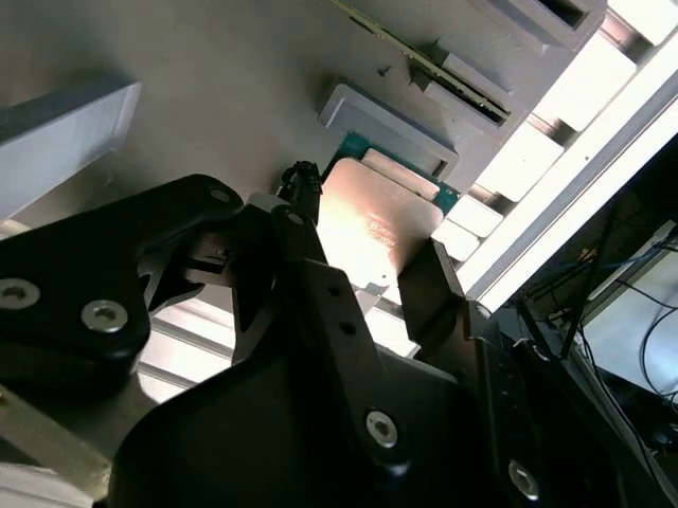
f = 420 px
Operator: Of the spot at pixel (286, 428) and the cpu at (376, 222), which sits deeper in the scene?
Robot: cpu at (376, 222)
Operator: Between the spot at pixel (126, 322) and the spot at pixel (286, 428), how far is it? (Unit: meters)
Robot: 0.031
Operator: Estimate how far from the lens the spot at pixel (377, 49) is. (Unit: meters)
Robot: 0.158
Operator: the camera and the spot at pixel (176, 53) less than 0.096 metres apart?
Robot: No
